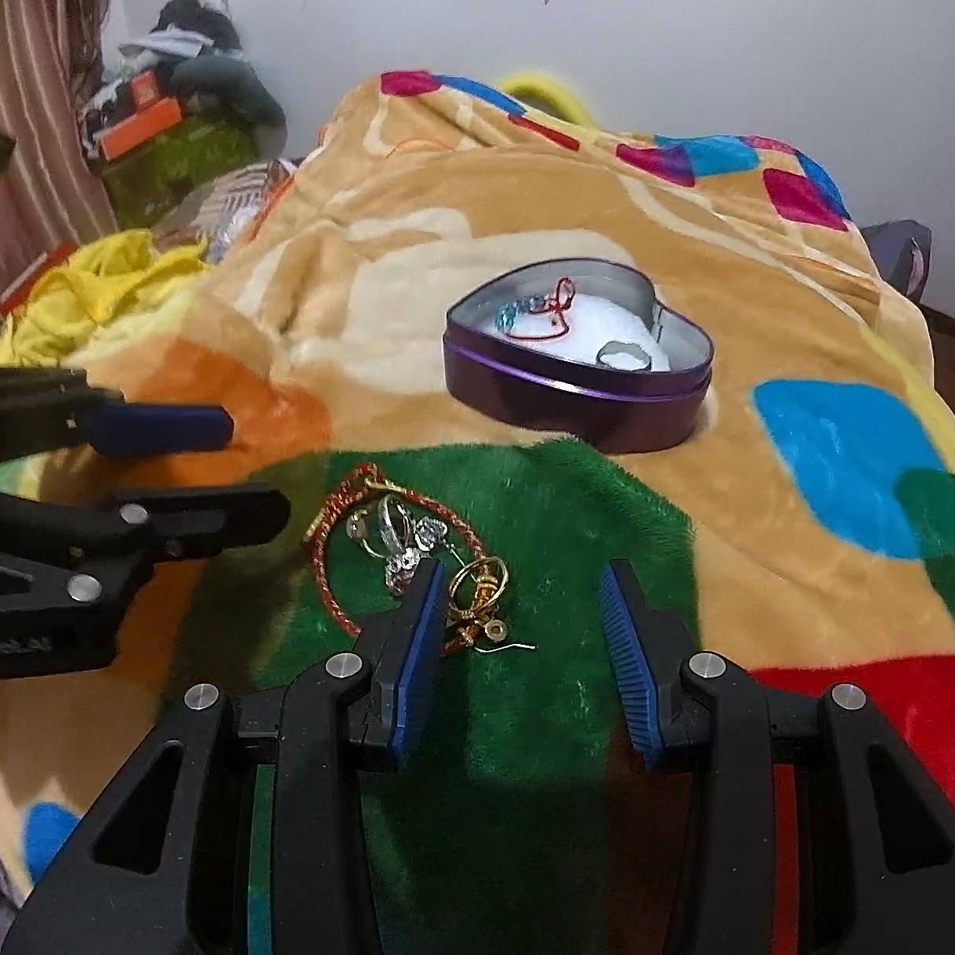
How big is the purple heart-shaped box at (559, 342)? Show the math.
True size ~ 10.1 cm
Endpoints: (448, 309), (708, 386)
Size in pixels = sqrt((708 - 448)**2 + (386 - 309)**2) = 271 px
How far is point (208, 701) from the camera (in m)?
0.06
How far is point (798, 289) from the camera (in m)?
0.26
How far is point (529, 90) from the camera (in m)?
1.07
